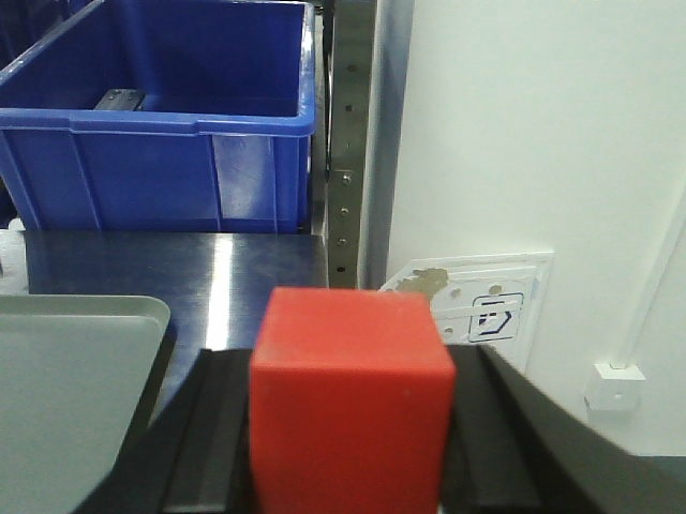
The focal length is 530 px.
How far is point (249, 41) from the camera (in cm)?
92.9
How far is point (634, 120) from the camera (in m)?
0.79
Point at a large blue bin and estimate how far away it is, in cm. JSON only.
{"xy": [212, 155], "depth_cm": 55.9}
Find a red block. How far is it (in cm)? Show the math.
Pixel: (354, 368)
Endpoints: (250, 401), (450, 401)
Apparent size = 450 - 250 = 200 px
Physical size ≈ 3.3 cm
Distance = focal length · physical size / apparent size = 530 · 3.3 / 200 = 8.7 cm
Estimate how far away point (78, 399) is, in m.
0.38
